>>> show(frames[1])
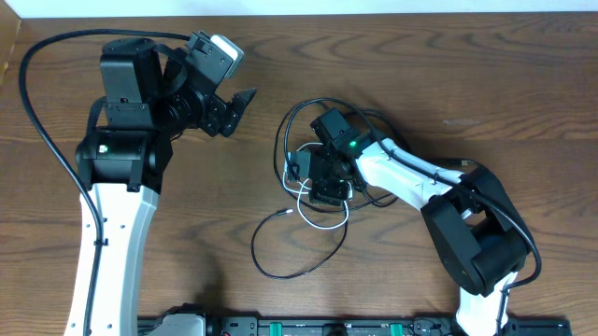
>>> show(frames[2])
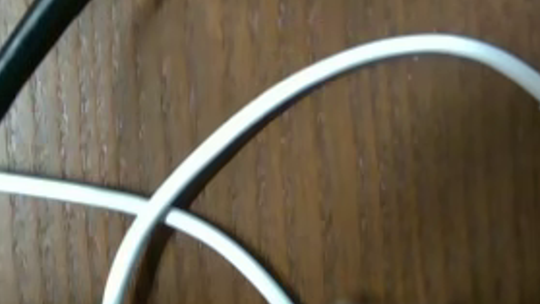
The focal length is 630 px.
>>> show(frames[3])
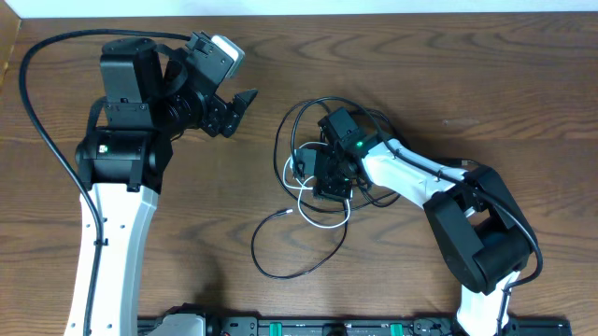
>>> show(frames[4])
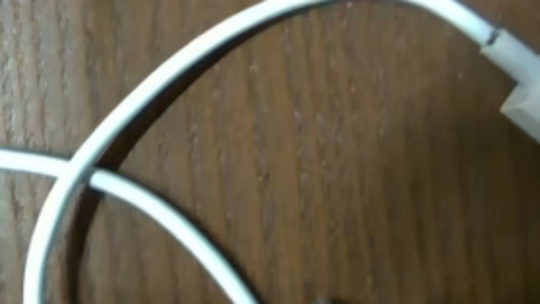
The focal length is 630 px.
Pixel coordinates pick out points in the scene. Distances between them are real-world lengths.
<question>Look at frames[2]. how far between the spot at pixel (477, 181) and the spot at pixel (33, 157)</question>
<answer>Around 2.8 inches</answer>
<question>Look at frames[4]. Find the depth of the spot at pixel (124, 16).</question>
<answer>Around 3.7 inches</answer>
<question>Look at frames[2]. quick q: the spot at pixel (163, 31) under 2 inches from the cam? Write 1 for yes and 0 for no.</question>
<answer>0</answer>
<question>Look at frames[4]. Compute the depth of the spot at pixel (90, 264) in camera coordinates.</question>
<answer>Around 3.7 inches</answer>
